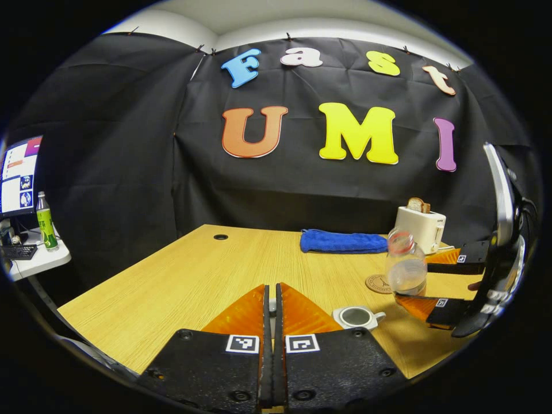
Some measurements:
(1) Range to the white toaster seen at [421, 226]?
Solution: 46.3 cm.
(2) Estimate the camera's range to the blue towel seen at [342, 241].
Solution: 57.7 cm.
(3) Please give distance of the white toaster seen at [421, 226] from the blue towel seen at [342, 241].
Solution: 28.7 cm.
